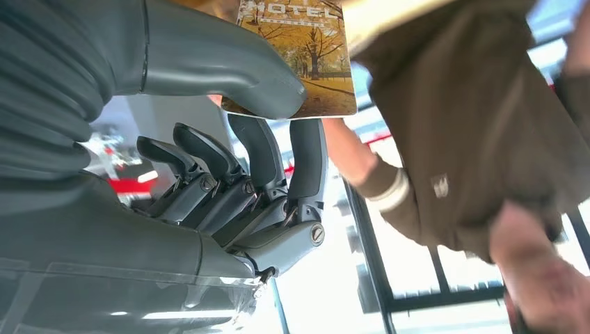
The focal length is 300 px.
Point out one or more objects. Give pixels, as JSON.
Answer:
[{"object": "hotel card", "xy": [299, 51]}]

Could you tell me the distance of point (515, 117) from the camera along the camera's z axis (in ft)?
1.62
